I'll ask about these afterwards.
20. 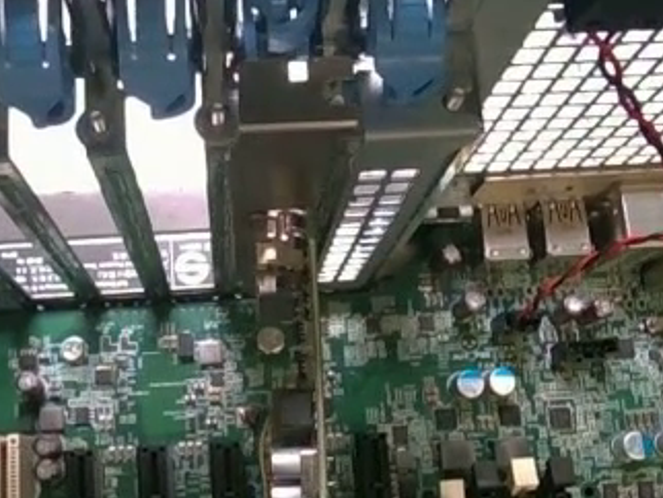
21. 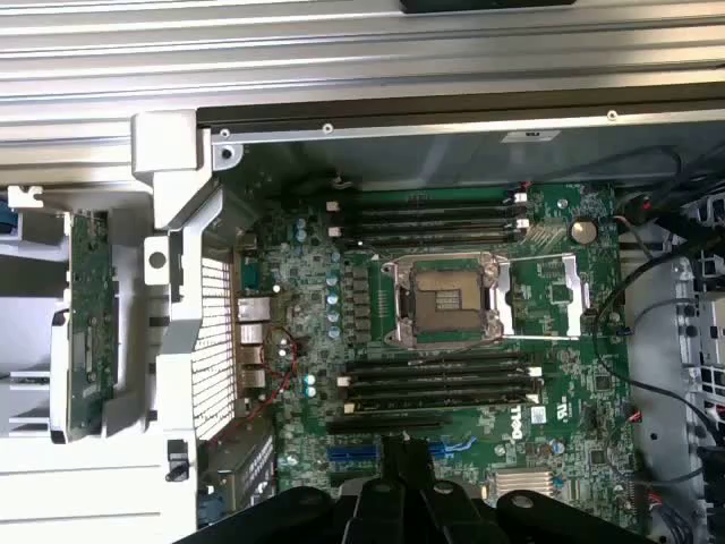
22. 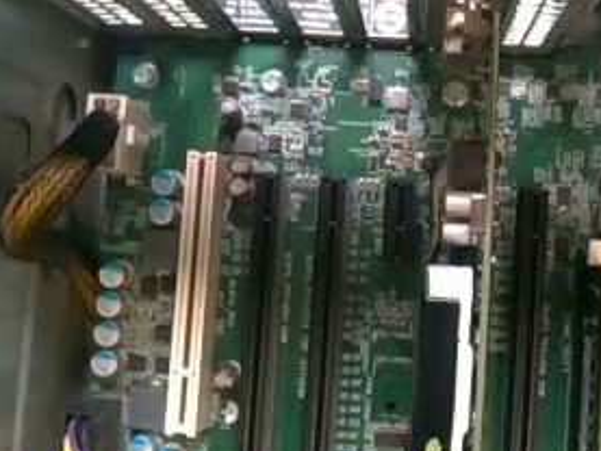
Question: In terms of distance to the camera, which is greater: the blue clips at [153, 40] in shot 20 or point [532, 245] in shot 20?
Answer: Point [532, 245] in shot 20

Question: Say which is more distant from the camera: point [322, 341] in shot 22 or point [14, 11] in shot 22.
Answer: Point [322, 341] in shot 22

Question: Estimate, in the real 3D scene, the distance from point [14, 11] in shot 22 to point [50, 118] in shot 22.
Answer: 3.8 cm

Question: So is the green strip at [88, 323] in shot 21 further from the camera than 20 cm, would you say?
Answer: Yes

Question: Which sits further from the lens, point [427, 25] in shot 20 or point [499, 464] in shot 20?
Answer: Point [499, 464] in shot 20

